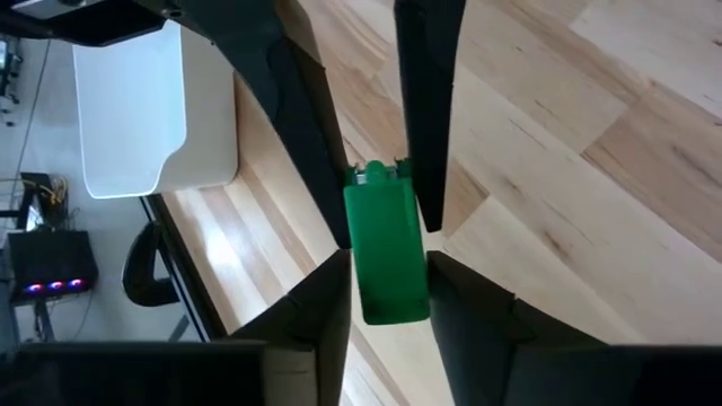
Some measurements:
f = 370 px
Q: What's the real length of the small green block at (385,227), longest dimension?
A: About 38 mm.
